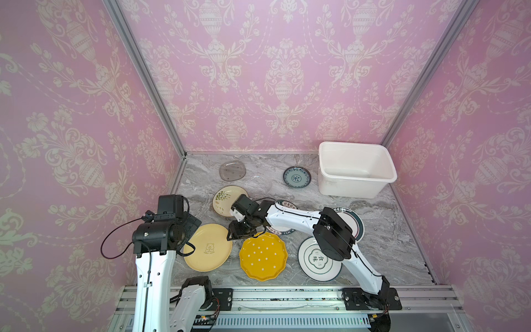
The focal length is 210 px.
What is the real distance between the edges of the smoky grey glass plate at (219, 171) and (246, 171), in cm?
14.6
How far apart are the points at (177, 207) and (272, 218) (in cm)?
28.1
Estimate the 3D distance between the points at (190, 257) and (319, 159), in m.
0.71
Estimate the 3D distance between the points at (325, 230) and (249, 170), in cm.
69.4
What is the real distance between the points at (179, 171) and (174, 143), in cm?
16.7
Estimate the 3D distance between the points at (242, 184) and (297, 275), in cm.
50.9
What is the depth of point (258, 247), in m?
0.87
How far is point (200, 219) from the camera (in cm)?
96.4
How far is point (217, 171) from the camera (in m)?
1.14
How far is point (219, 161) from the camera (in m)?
1.20
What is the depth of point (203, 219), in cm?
96.5
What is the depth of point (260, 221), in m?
0.68
